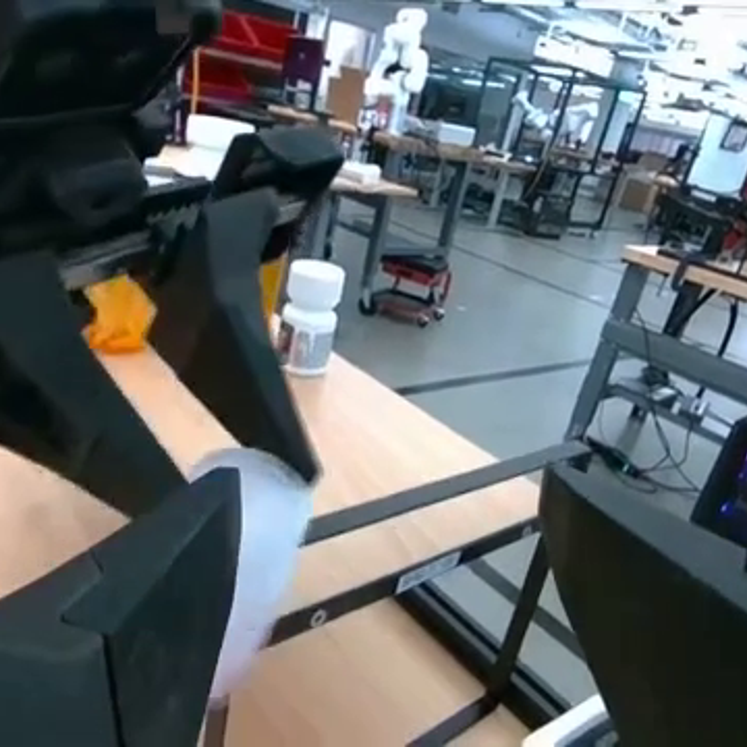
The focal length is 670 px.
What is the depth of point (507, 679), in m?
0.39
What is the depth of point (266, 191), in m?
0.20
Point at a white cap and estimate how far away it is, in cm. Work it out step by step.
Location: (314, 287)
Opposite edges: (287, 284), (343, 284)
Size in pixels = 343 - 287 = 56 px
True size: about 3.4 cm
Distance from the camera = focal length * true size / size in pixels = 670 * 3.4 / 56 = 40.7 cm
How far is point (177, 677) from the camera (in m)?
0.07
